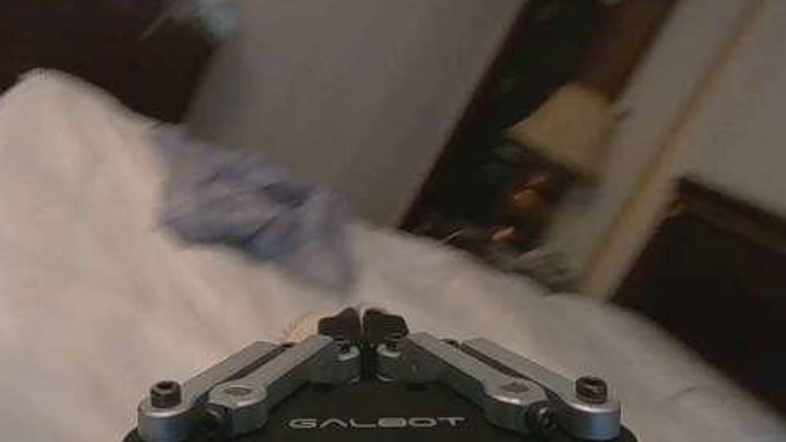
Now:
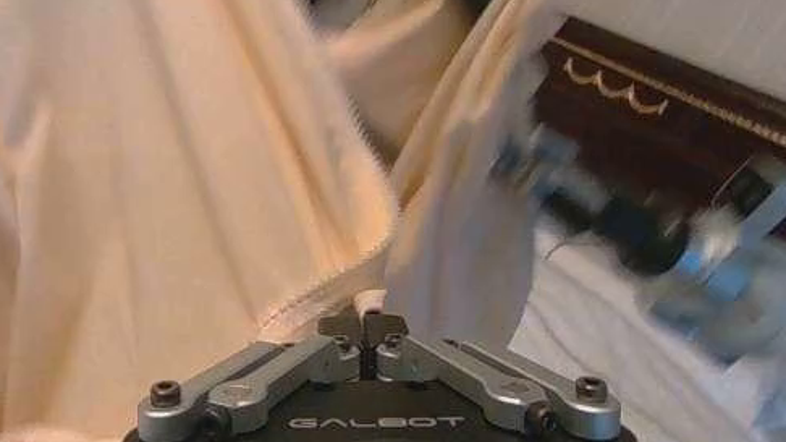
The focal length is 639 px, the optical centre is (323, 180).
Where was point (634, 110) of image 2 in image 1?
out of view
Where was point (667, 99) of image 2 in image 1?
out of view
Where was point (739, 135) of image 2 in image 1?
out of view
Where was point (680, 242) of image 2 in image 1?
out of view
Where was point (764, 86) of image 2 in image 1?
out of view
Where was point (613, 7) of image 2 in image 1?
out of view
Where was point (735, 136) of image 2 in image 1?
out of view
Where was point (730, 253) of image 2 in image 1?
out of view
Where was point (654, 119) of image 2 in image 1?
out of view
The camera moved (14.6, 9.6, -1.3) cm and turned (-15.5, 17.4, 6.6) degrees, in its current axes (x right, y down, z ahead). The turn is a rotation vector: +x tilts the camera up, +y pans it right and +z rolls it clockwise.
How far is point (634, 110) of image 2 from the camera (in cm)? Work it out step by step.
Same point in image 1: out of view, so can't triangulate
Estimated depth ≈ 181.8 cm
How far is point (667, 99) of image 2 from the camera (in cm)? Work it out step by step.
Same point in image 1: out of view, so can't triangulate
Estimated depth ≈ 175.6 cm
